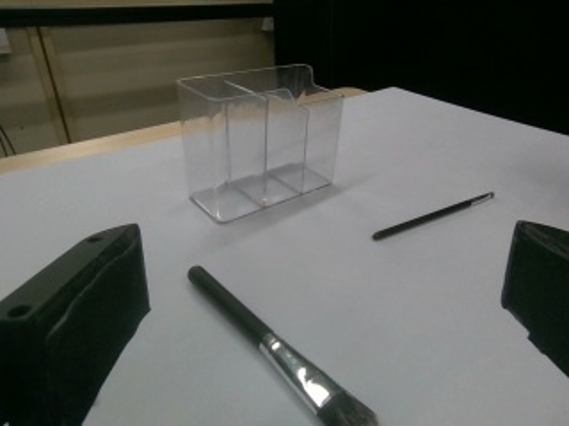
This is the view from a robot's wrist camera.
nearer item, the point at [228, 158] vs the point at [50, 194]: the point at [228, 158]
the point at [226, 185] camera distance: 29.1 cm
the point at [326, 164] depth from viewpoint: 35.1 cm
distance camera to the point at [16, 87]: 120.8 cm
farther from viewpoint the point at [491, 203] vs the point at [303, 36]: the point at [303, 36]
